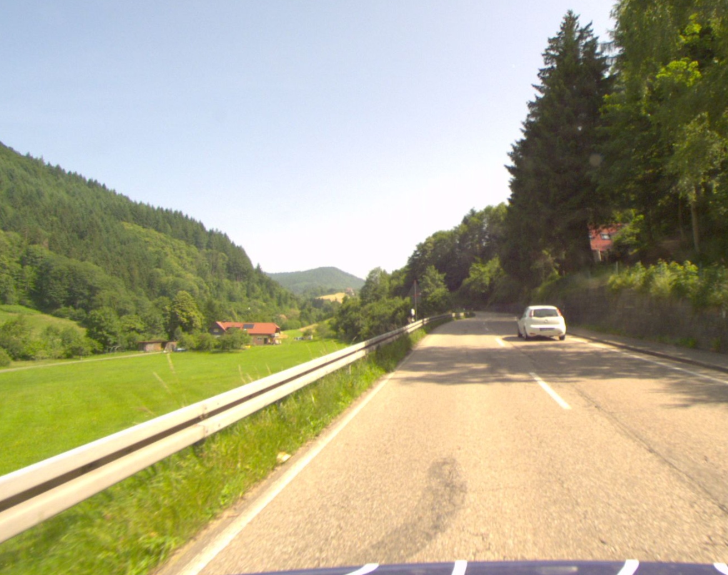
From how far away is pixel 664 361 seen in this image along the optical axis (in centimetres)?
1191

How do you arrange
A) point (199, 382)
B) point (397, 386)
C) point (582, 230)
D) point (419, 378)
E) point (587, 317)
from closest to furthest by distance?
point (397, 386), point (419, 378), point (587, 317), point (582, 230), point (199, 382)

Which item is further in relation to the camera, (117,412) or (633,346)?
(117,412)

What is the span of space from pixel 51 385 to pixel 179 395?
1108 inches

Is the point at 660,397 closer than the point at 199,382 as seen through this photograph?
Yes

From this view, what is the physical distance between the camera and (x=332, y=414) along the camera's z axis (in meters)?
7.56

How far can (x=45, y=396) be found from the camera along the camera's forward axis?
6832 cm

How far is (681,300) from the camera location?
578 inches

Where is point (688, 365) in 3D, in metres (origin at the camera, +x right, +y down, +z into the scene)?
(7.82, 1.86, 10.76)

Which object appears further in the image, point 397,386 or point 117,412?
point 117,412

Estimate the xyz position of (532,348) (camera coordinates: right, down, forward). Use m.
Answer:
(6.10, 2.15, 17.02)

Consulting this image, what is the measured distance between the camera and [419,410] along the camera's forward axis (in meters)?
8.11

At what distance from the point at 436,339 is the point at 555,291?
67.8 feet

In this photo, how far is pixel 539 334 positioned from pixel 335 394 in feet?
39.4

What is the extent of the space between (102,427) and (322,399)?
157ft

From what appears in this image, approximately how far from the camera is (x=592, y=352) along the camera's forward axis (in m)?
14.8

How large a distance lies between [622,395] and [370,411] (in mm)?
4267

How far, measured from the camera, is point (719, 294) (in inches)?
479

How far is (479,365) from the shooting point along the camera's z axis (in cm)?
1292

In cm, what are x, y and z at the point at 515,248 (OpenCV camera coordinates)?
(2401, -598, 7535)

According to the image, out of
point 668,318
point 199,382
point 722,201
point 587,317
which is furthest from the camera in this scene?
point 199,382

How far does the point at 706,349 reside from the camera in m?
12.7

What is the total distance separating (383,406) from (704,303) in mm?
10659
